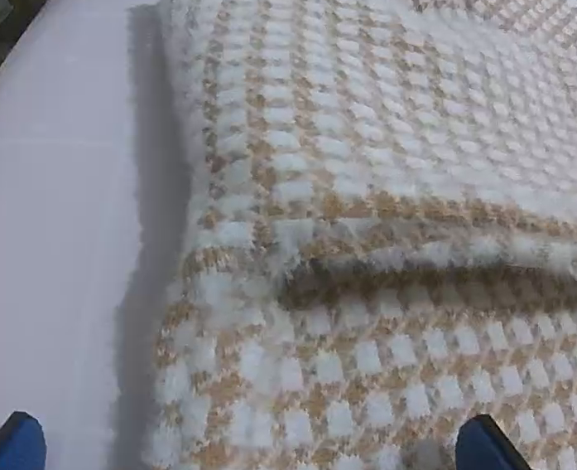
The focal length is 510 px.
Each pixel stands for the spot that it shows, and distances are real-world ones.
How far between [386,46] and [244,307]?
0.117m

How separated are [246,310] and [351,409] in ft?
0.114

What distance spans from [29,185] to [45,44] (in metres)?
0.100

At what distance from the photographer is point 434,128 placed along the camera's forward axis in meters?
0.159

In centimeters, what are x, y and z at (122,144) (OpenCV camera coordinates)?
(-5.7, -3.2, 16.9)

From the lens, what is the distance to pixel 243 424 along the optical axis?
0.338 ft

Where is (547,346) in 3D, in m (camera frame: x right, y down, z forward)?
(0.079, 0.032, 0.137)

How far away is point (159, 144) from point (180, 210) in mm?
32

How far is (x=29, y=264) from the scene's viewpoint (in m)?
0.133

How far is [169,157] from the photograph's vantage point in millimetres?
168

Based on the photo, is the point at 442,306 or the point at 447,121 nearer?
the point at 442,306

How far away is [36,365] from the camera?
0.115 m

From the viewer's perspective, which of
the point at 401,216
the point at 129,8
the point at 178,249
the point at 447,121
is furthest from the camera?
the point at 129,8

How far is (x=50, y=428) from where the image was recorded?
105 mm

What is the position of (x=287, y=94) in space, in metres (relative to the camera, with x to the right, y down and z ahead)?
(0.000, -0.041, 0.146)

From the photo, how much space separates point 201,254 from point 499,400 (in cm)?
8.7

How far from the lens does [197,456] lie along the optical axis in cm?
9.7

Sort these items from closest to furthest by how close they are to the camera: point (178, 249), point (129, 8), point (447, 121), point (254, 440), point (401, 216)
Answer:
point (254, 440), point (401, 216), point (178, 249), point (447, 121), point (129, 8)

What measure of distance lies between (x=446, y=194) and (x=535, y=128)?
3.59 inches

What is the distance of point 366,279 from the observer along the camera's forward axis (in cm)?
13.8

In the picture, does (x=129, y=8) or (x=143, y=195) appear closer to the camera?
(x=143, y=195)

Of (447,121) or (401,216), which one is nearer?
(401,216)

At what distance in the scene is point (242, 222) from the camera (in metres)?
0.119
